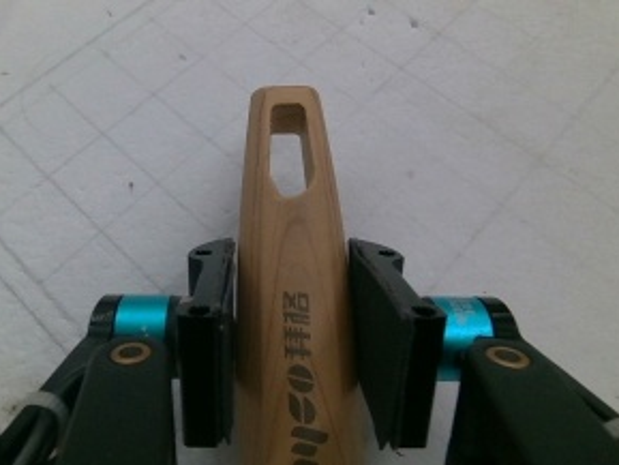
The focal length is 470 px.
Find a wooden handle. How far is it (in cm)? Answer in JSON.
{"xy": [298, 391], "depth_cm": 7.4}
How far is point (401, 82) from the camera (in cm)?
14.1
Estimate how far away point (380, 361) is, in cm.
7.5
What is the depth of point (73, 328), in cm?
11.4
